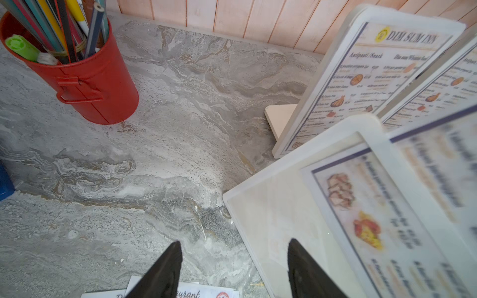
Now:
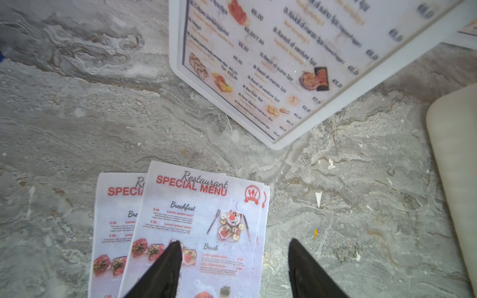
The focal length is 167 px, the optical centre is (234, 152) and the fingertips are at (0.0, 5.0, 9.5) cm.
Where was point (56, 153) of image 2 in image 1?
[44, 277]
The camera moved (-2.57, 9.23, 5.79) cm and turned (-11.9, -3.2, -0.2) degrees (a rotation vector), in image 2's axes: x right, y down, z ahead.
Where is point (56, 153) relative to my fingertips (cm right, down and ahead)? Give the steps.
In image 1: (44, 277)
Lens distortion: small, but non-square pixels can throw off triangulation
Depth ≈ 17.6 cm
Right of the camera = (x − centre x) × depth / focal length = (56 − 234) × 17.6 / 167 = -18.8 cm
Down from the camera = (y − centre y) × depth / focal length = (153 − 152) × 17.6 / 167 = 0.1 cm
Offset = (right, down, depth) − fingertips = (-18.8, 0.1, 17.6) − (0.0, 5.0, 9.5) = (-18.8, -4.9, 8.1) cm
Is that point where the fingertips would close? no
